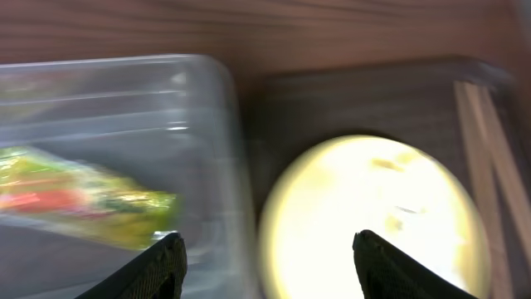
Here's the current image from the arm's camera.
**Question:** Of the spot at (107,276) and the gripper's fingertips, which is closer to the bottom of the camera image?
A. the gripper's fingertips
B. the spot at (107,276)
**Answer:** B

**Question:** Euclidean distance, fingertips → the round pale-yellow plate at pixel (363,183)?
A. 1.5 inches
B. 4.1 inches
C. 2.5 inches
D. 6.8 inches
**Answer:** D

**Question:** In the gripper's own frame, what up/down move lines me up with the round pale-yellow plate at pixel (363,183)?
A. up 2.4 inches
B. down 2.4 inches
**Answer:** B

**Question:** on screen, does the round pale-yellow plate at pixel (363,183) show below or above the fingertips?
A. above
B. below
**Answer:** A

